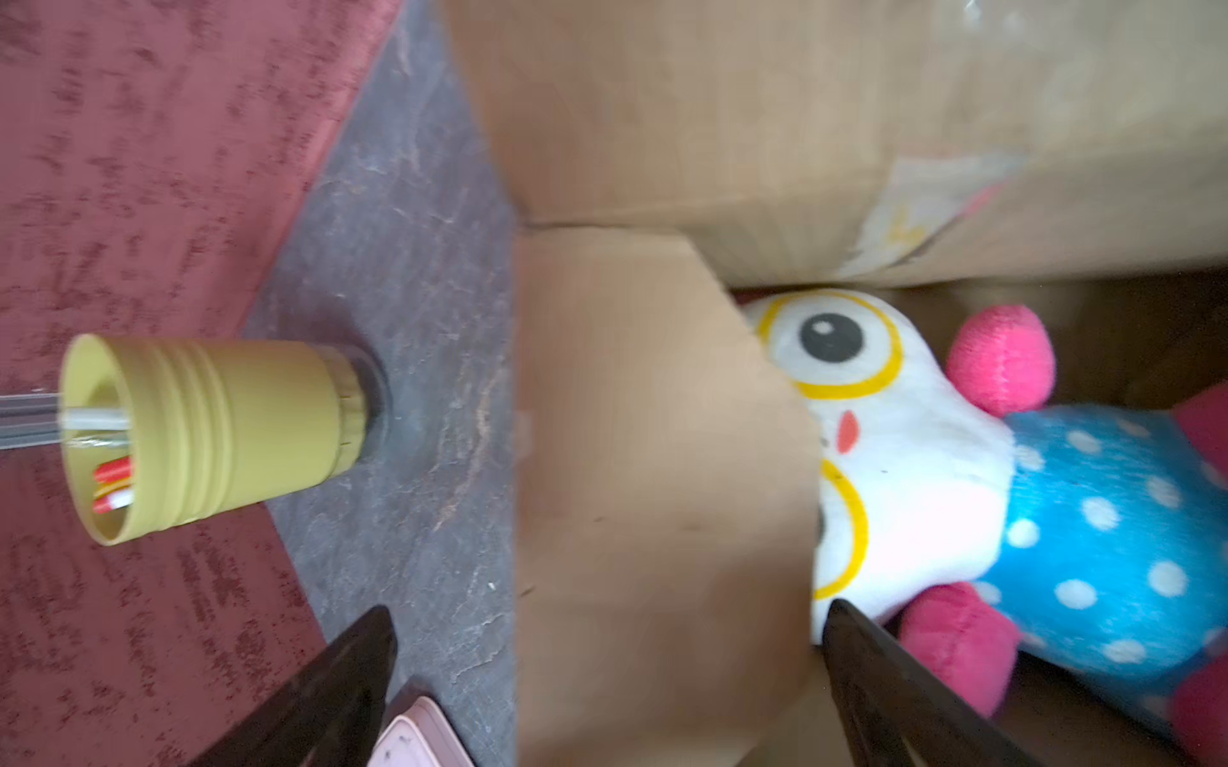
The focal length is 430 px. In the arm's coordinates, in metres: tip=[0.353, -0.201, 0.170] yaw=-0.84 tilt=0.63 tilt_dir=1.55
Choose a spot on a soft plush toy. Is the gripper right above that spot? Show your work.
Soft plush toy: pixel (1042, 525)
Going straight down, the gripper lands at: (742, 466)
Gap right in the image: about 0.096 m
Gap up in the image: about 0.011 m, after correcting for the viewing angle (in raw pixels, the point is below the landing spot)
Image right, in the arm's axes = (cos(yaw), sin(yaw)) = (cos(-0.84), sin(-0.84)) = (0.667, -0.745)
Image up, in the arm's axes = (-sin(yaw), cos(yaw)) = (0.745, 0.667)
Move = gap right * image right + gap up * image up = 0.096 * (0.667, -0.745) + 0.011 * (0.745, 0.667) = (0.072, -0.064) m
Target = tip + move = (0.353, -0.201) + (0.072, -0.064) = (0.425, -0.265) m
Distance to move = sqrt(0.072^2 + (-0.064)^2) = 0.096 m
Lined up (within 0.02 m)? 0.096 >= 0.02, so no
